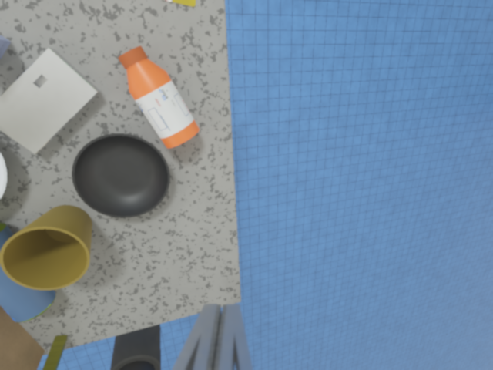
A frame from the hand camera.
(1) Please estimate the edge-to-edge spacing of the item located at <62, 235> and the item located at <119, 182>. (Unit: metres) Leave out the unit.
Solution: 0.018
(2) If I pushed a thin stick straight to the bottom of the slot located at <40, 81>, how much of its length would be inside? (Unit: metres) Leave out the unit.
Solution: 0.008
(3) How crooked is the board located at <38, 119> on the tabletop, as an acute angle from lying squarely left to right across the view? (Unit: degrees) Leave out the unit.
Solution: 40
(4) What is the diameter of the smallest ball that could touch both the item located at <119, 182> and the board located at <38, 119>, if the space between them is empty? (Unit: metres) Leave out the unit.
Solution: 0.032
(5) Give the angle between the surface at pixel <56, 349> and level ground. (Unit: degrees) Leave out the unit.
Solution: 90
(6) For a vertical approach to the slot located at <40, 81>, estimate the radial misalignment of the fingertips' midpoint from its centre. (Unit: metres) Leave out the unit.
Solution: 0.155
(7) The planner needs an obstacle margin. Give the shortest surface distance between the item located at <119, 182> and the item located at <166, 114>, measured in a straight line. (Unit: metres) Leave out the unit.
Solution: 0.010
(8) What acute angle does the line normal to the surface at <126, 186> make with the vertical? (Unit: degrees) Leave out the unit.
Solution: 0
